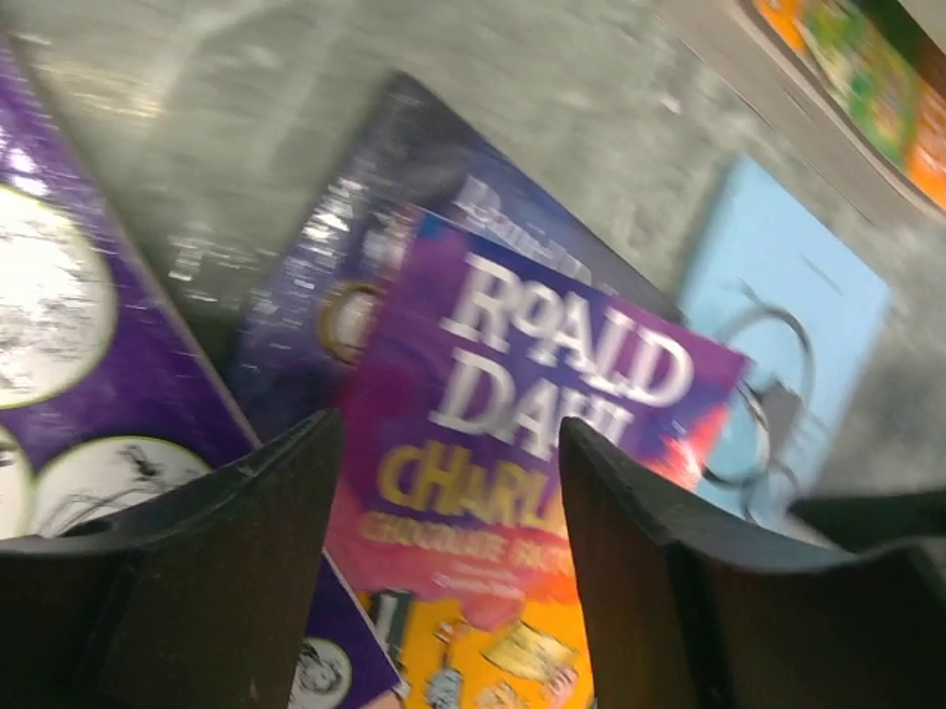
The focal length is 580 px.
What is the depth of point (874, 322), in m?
0.320
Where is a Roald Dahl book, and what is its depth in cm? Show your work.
Location: (491, 346)
Edge pixels: (406, 681), (586, 284)
Span in pixels = √((586 - 406)² + (681 - 284)²) = 436 px
Physical span ≈ 14.1 cm
Depth = focal length · physical span / span in pixels = 580 · 14.1 / 436 = 18.8 cm
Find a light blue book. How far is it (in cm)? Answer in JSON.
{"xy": [776, 288], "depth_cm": 27.2}
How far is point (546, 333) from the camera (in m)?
0.182
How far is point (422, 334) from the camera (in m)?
0.166
